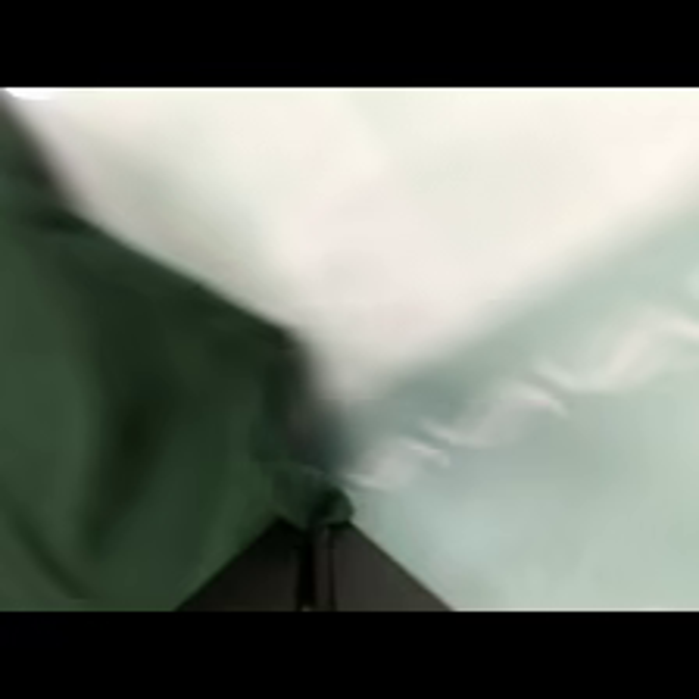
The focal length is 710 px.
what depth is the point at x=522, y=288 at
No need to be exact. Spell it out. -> one hundred seventy millimetres
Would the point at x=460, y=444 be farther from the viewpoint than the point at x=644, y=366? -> yes
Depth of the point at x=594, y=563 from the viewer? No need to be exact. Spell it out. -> one hundred eighty-five millimetres
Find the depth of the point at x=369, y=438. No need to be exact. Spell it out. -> two hundred ten millimetres
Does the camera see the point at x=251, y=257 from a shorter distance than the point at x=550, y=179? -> no
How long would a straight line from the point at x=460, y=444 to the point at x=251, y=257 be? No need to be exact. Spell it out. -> eighty-one millimetres
